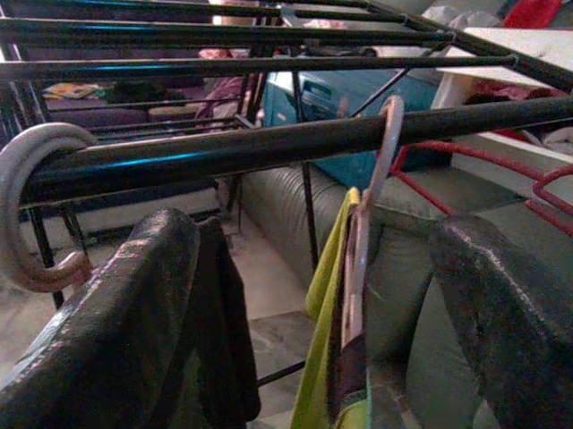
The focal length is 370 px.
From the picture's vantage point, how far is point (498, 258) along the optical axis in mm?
73

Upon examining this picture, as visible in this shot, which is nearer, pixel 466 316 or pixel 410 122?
pixel 466 316

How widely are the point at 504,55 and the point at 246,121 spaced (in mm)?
674

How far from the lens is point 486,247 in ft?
0.257

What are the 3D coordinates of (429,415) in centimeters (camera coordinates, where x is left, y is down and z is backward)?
(-29.8, 43.4, -78.4)

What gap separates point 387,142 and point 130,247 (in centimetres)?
13.6

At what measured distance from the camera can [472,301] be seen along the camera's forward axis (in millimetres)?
78

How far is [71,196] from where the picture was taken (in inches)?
4.66

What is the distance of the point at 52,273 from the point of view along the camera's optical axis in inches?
4.45

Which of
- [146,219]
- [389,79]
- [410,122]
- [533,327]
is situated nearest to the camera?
[533,327]

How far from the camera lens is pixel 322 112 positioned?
2.987 ft

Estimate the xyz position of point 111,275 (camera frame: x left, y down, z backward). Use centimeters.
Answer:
(3.2, 1.1, -6.5)

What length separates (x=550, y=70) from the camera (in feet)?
1.204

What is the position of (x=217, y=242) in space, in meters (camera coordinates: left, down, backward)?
(0.073, 0.028, -0.362)

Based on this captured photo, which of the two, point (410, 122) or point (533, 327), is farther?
point (410, 122)

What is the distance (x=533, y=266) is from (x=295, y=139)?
0.108 metres

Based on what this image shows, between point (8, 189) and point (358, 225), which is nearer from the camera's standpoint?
point (8, 189)

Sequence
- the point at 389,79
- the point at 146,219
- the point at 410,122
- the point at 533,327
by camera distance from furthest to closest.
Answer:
the point at 389,79 → the point at 410,122 → the point at 146,219 → the point at 533,327

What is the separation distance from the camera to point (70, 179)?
4.52 inches

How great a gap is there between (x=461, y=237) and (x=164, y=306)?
6.8cm

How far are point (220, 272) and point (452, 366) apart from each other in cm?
53.6

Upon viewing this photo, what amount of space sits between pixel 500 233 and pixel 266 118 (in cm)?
108.3

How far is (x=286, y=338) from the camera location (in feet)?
3.274
